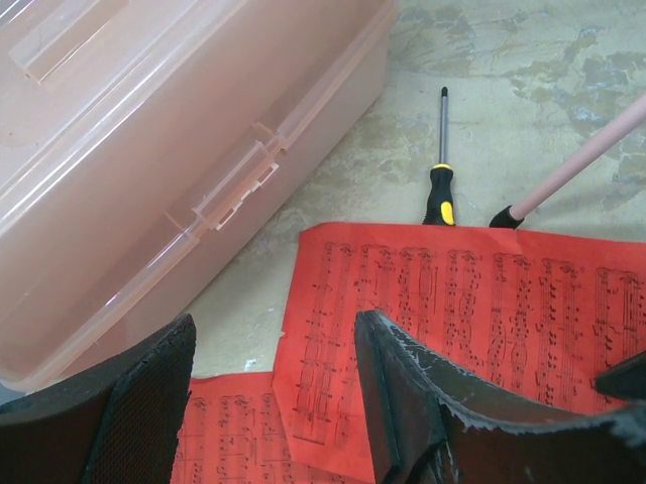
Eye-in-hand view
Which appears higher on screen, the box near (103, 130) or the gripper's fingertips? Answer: the box near (103, 130)
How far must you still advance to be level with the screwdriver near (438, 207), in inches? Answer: about 7.6 in
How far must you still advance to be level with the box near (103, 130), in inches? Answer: about 5.1 in
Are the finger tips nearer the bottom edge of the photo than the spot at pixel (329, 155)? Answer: yes
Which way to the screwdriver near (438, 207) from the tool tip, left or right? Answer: right
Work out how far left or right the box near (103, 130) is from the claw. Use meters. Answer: left by 0.104 m
